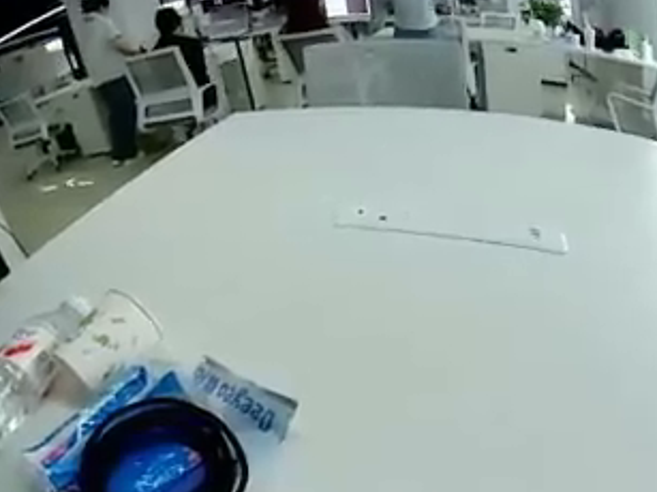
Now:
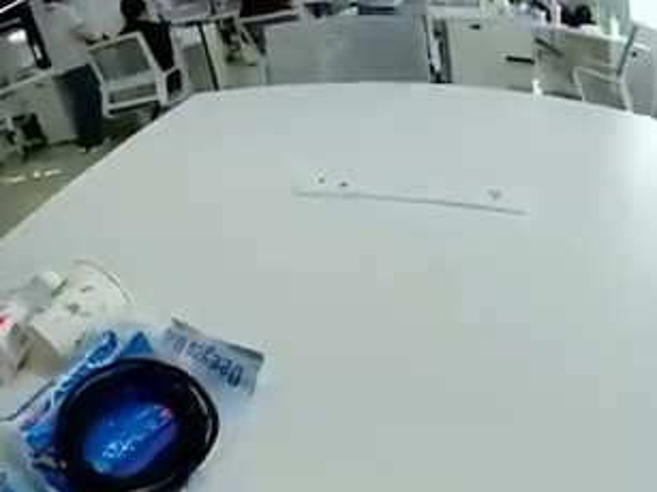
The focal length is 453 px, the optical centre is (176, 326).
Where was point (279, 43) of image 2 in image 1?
[316, 63]
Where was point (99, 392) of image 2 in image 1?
[126, 431]
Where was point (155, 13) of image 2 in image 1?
[192, 28]
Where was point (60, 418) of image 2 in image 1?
[85, 456]
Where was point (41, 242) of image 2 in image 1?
[71, 267]
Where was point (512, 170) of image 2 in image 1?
[551, 206]
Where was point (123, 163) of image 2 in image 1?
[155, 187]
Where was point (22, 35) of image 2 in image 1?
[59, 44]
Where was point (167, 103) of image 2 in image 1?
[203, 120]
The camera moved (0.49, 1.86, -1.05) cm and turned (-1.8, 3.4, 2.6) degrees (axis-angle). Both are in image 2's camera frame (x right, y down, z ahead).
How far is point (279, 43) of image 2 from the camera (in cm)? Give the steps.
Match in image 1: (316, 63)
Lens distortion: too large to triangulate
Depth ≈ 102.0 cm
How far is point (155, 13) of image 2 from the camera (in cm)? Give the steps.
Match in image 1: (192, 28)
Lens distortion: too large to triangulate
Depth ≈ 260.7 cm
